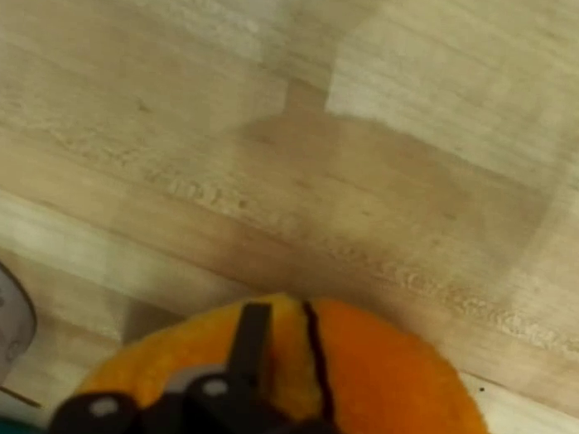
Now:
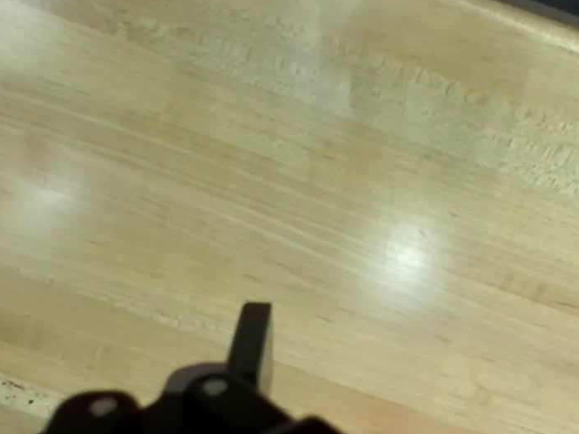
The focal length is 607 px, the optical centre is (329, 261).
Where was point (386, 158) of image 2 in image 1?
out of view
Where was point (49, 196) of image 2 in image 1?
out of view
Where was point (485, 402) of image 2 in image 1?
out of view
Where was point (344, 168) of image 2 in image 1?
out of view
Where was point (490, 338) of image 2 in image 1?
out of view
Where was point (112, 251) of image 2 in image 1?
out of view
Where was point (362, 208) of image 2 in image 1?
out of view
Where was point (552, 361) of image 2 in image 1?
out of view
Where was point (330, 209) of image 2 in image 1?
out of view
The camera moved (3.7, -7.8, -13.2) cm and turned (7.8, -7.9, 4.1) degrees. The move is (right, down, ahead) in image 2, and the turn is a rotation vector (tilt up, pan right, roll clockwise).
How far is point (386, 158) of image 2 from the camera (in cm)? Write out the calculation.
In image 1: out of view, so can't triangulate
Depth ≈ 23.3 cm
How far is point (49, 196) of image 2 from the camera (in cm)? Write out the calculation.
In image 1: out of view, so can't triangulate
Depth ≈ 26.9 cm
